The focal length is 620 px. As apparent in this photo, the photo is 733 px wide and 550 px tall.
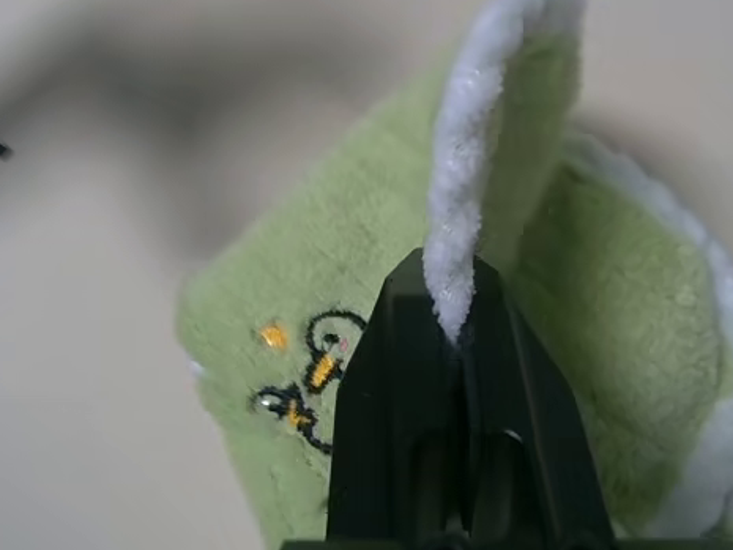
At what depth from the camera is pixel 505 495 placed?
8.2 cm

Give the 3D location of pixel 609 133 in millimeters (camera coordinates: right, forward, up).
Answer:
(83, 207, 49)

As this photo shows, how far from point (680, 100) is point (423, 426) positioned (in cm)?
17.0

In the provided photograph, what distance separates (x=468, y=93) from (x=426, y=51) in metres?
0.157

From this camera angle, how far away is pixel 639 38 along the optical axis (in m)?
0.211

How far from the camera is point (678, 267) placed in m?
0.140

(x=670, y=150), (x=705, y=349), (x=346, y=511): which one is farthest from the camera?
(x=670, y=150)

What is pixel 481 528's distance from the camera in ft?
0.284

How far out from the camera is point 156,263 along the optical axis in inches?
10.51

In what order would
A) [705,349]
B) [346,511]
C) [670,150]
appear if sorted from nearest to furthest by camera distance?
[346,511]
[705,349]
[670,150]

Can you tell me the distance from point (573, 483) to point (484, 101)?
5.9 centimetres

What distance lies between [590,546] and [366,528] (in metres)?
0.025

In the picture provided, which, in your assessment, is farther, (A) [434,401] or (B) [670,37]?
(B) [670,37]

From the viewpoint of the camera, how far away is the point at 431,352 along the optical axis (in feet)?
0.312

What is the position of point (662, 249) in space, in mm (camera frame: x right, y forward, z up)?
(69, 142, 6)

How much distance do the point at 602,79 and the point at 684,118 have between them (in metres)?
0.031

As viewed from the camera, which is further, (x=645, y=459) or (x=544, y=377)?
(x=645, y=459)

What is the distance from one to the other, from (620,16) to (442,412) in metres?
0.190

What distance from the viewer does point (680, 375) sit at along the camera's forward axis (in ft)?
0.451

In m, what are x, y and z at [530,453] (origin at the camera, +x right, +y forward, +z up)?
(0.021, 0.079, -0.022)

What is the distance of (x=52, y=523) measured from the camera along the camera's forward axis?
9.81 inches

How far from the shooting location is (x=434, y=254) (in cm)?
10.5
